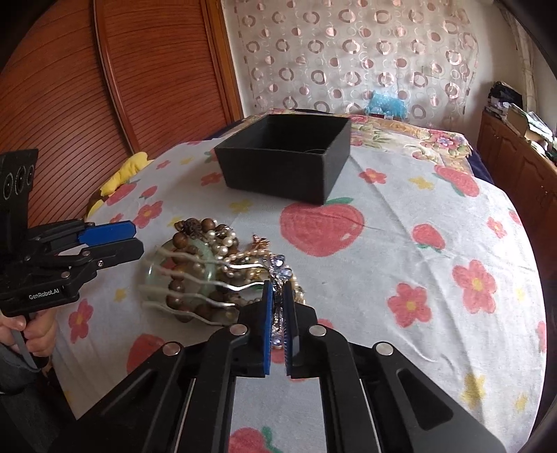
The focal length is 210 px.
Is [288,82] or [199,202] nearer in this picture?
[199,202]

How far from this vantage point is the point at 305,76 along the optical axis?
161.1 centimetres

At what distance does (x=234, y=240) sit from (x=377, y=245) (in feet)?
0.40

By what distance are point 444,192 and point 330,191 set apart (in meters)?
0.15

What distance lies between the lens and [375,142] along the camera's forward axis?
0.91 m

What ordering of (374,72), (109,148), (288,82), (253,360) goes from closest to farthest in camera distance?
(253,360) → (109,148) → (374,72) → (288,82)

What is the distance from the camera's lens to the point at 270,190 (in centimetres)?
22.8

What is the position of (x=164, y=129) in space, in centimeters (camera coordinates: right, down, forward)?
(-55.5, -51.6, 85.6)

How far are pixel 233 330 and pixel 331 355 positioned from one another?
0.04 m

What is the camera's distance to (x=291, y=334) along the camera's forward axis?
7.9cm

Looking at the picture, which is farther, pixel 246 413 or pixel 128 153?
pixel 128 153

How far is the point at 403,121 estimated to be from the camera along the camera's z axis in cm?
143.3

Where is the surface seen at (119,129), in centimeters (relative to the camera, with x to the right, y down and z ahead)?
(-68.7, -45.6, 65.8)

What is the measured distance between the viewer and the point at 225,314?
0.14 metres

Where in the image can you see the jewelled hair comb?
(276, 275)

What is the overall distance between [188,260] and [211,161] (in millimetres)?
231

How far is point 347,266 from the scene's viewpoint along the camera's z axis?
15.9cm

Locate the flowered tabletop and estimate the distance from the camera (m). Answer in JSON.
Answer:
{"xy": [417, 278], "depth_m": 0.139}

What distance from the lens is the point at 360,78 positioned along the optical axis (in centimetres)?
143.4
